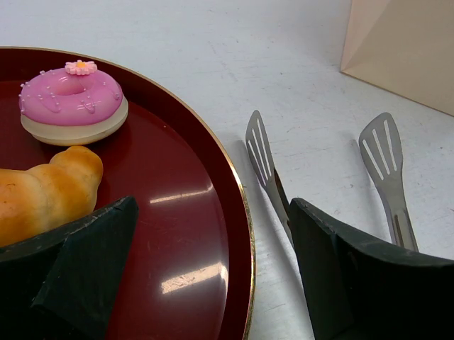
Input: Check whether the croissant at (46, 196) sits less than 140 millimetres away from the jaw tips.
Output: Yes
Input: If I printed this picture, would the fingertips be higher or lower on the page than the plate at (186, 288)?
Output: Higher
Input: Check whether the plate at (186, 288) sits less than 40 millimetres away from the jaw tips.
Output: No
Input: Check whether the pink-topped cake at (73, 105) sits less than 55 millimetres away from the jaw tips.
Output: No
